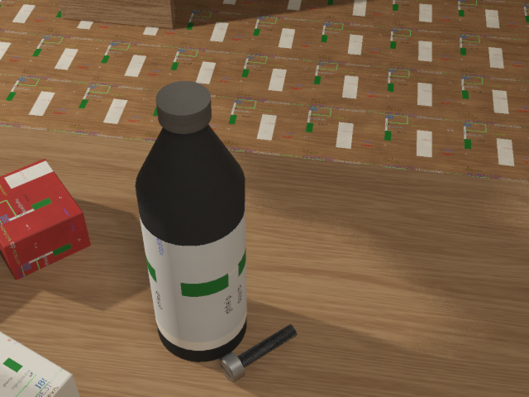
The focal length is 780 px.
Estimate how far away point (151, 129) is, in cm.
170.5
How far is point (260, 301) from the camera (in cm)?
59.2
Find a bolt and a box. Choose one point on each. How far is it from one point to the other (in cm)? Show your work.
Bolt: pixel (253, 354), depth: about 54.4 cm
Box: pixel (38, 220), depth: about 59.3 cm
Offset across the image: about 18.9 cm
Depth offset = 59.3 - 54.4 = 4.9 cm
Distance = sqrt(offset across the image^2 + depth offset^2) = sqrt(18.9^2 + 4.9^2) = 19.5 cm
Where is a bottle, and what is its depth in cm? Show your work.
Position in the image: (193, 229)
Edges: (140, 222), (244, 220)
Span in pixels = sqrt((244 - 140)^2 + (222 - 220)^2) = 104 px
Actual span: about 6.3 cm
Depth = focal length * actual span / span in pixels = 780 * 6.3 / 104 = 47.2 cm
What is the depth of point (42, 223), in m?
0.591
